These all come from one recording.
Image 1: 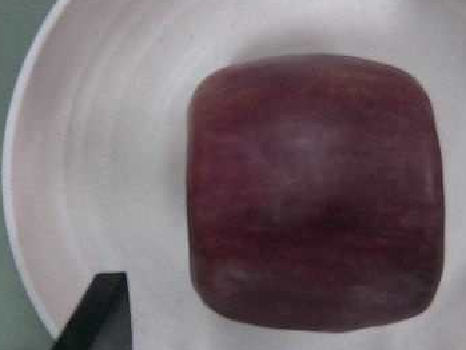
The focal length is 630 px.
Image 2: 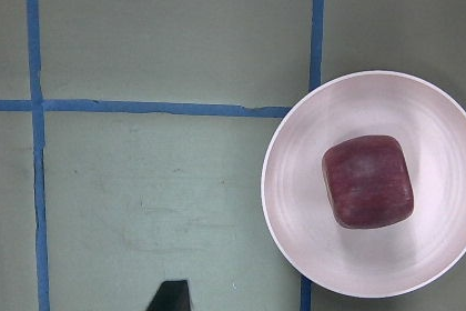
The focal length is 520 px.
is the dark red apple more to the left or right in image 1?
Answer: Right
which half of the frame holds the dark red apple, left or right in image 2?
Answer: Right
